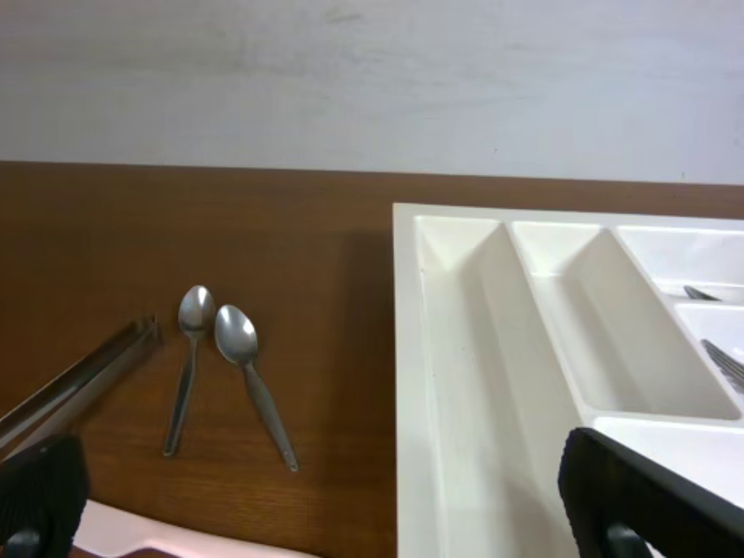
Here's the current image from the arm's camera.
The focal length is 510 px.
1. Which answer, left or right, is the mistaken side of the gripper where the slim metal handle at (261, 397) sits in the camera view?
Right.
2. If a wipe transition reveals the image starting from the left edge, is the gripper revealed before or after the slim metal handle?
After.
